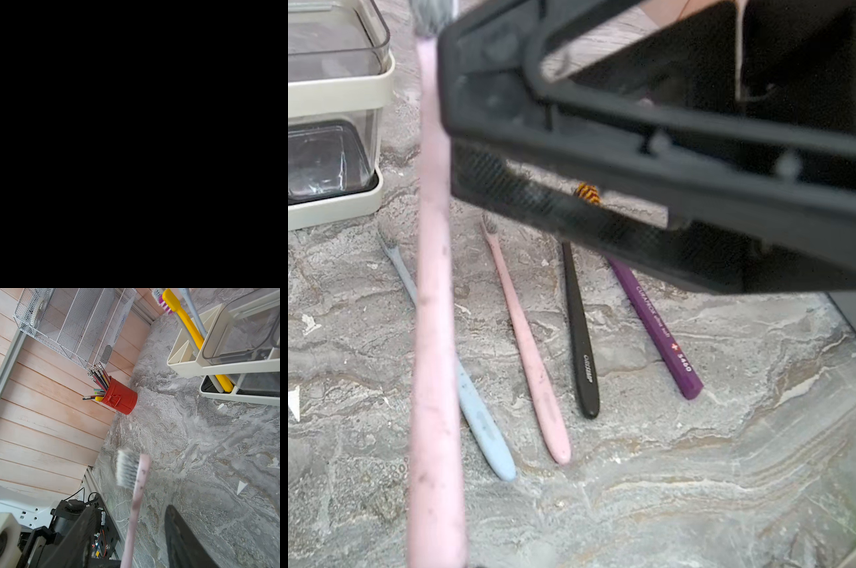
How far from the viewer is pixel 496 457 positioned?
246mm

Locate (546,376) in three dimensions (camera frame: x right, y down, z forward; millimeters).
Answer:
(-18, 56, 289)

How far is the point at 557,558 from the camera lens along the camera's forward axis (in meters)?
0.241

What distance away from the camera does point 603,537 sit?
25.9 centimetres

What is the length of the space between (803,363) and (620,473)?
0.643 ft

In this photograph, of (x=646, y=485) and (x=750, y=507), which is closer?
(x=646, y=485)

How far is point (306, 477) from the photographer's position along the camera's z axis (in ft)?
0.655

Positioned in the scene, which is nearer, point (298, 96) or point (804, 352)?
point (298, 96)

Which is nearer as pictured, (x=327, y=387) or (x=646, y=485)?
(x=327, y=387)

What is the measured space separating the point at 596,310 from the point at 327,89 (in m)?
0.225

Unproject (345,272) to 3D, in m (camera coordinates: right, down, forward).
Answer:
(-0.150, -0.008, 0.273)

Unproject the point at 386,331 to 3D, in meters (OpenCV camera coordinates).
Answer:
(-0.117, 0.028, 0.265)

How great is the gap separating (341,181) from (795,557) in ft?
1.205

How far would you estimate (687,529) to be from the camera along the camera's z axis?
0.287 metres

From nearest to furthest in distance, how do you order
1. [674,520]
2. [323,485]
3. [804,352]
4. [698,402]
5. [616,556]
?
[323,485] → [616,556] → [674,520] → [698,402] → [804,352]

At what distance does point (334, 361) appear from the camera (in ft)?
0.782

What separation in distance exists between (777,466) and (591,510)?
0.145 meters

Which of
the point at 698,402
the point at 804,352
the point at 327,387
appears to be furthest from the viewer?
the point at 804,352

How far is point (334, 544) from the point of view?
190mm

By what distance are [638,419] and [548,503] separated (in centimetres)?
8.7

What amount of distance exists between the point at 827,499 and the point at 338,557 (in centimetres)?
31.8

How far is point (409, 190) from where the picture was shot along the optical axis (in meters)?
0.335

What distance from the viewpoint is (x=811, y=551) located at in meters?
0.319
